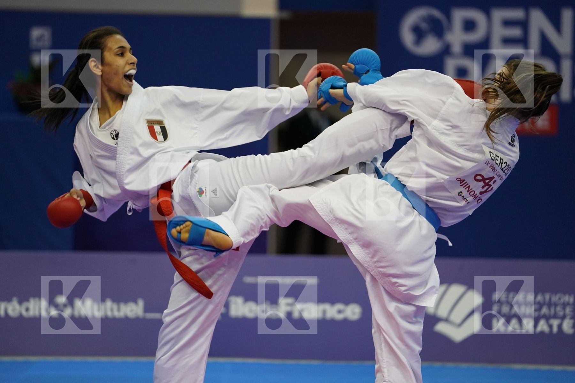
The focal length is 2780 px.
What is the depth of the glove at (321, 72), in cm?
960.0
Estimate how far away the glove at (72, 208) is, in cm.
930.0
